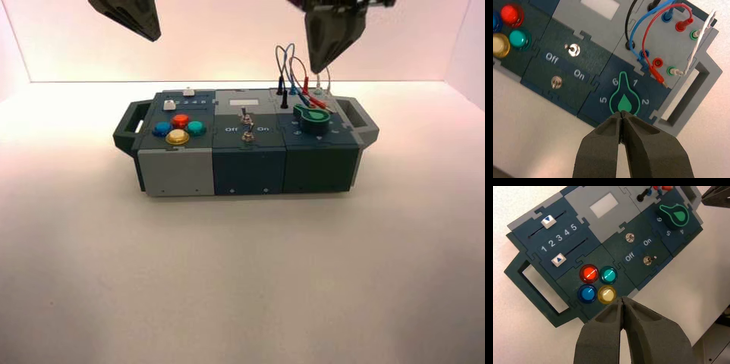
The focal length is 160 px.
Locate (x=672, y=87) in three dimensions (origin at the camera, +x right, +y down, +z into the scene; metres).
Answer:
(0.088, -0.002, 0.224)

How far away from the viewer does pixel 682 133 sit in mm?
325

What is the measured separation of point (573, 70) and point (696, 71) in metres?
0.216

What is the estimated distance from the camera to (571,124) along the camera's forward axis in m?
0.333

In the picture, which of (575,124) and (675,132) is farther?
(575,124)

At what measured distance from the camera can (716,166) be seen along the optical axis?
1.088ft

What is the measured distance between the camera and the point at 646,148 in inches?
2.91

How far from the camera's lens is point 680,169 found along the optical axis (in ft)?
0.230

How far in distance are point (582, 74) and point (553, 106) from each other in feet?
0.460

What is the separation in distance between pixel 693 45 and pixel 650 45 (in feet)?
0.195

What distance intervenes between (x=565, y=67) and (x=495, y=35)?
0.357 ft

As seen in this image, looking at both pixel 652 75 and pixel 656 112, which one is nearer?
pixel 652 75

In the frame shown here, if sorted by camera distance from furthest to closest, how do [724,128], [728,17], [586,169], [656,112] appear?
[724,128]
[728,17]
[656,112]
[586,169]

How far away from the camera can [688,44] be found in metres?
0.214

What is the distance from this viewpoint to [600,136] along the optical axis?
0.086m

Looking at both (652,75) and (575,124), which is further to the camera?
(575,124)

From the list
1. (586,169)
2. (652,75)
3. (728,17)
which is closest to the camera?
(586,169)

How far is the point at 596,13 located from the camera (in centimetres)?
21.5

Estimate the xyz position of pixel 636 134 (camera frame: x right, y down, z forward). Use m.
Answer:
(0.014, 0.026, 0.089)

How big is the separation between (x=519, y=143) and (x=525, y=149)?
1.8cm

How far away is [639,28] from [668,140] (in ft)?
0.567

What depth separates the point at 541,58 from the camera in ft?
0.749

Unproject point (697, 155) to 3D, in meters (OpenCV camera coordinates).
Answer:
(0.182, 0.140, 0.330)
